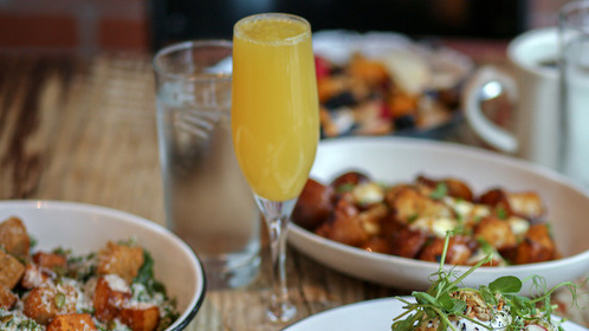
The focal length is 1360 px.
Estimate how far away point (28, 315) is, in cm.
82.9
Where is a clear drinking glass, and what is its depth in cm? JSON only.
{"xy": [273, 131], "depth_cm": 85.3}
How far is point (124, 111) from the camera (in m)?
1.295
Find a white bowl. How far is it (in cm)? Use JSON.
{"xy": [480, 175], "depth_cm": 111.7}
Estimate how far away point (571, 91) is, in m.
1.075
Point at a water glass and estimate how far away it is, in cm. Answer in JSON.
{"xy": [204, 161], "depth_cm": 96.2}
